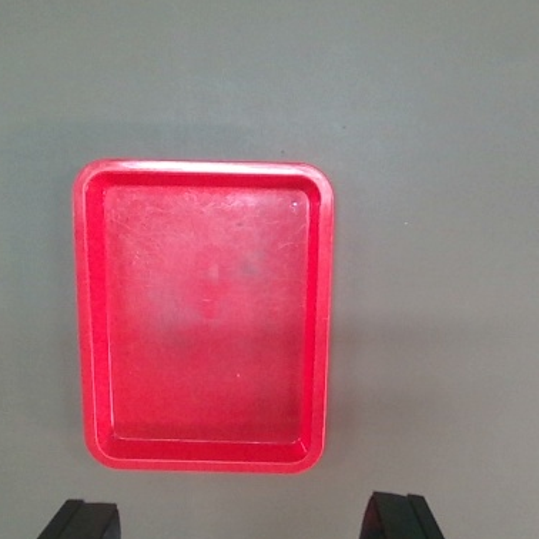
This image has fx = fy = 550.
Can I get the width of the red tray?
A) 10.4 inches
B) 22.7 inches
A) 10.4 inches

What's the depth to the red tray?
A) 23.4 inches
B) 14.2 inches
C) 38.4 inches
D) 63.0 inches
A) 23.4 inches

